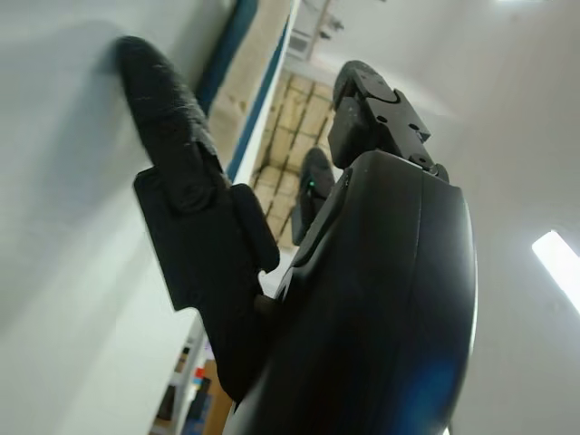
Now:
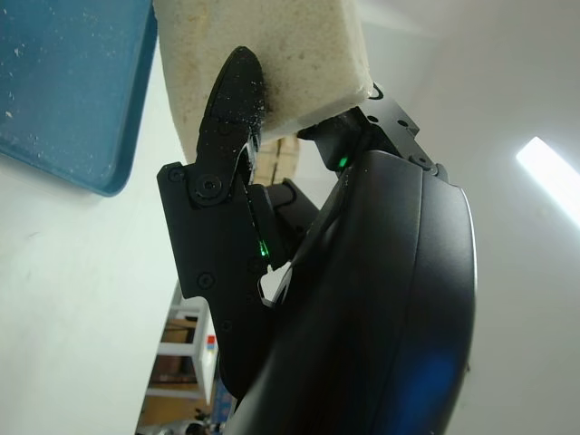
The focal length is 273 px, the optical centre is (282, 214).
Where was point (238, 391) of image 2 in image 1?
on the gripper
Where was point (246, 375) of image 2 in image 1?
on the gripper
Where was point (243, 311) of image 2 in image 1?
on the gripper
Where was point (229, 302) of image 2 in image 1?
on the gripper
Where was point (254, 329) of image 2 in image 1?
on the gripper
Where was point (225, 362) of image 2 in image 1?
on the gripper
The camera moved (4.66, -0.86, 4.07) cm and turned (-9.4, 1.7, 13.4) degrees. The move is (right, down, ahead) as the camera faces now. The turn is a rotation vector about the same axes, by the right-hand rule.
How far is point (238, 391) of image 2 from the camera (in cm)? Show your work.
In image 1: it moves with the camera, so can't triangulate
Estimated depth ≈ 7.0 cm
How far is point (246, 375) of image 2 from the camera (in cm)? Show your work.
In image 1: it moves with the camera, so can't triangulate
Estimated depth ≈ 7.0 cm
